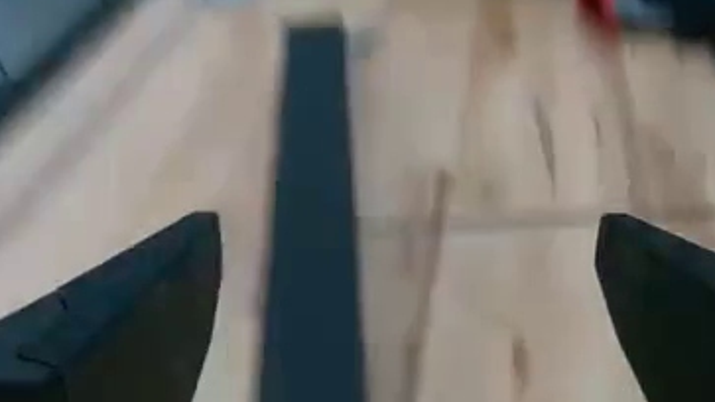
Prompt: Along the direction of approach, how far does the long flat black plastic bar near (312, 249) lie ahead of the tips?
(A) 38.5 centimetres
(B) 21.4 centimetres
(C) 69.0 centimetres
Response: (B) 21.4 centimetres

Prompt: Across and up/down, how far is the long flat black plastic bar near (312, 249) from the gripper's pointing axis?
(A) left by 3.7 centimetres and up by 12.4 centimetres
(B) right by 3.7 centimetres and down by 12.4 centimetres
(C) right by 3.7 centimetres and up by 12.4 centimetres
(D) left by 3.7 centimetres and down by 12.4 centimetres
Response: (D) left by 3.7 centimetres and down by 12.4 centimetres

